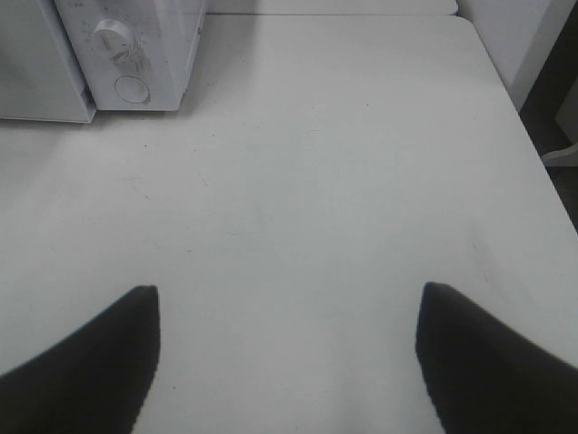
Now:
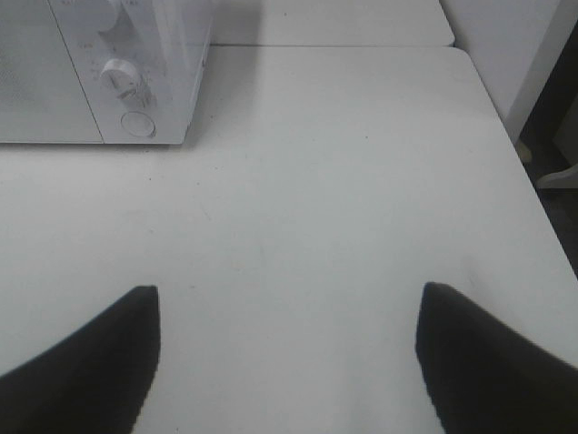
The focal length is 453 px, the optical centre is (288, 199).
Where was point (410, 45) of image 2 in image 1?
[412, 13]
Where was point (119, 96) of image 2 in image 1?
[112, 59]
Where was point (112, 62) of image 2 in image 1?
[104, 22]
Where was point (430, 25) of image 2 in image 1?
out of view
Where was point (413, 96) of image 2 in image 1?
[415, 65]
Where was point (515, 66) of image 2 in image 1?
[520, 32]
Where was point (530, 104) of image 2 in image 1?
[534, 71]
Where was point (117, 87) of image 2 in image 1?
[110, 49]
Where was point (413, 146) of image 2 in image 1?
[415, 114]
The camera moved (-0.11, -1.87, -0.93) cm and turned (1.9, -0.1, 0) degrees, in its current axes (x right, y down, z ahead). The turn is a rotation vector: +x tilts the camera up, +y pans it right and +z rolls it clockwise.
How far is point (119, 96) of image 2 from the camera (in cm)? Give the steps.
Same point in image 1: (112, 59)
Lens distortion: small
With the camera's turn undone = (112, 59) rotated by (-1.9, 0.1, 0) degrees = (115, 75)
Parallax in y = 75 - 96 = -21 px
Pixels from centre = 75 - 199 = -124 px
Depth = (focal length * move down - pixels from centre * move ahead) / parallax = (453 * (-1.87) - (-124) * (-0.93)) / (-21) = (-847.11 - 115.32) / (-21) = -962.43 / (-21) = 45.8 cm
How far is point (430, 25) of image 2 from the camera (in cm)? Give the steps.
Same point in image 1: out of view, so can't triangulate
Estimated depth: about 75.3 cm
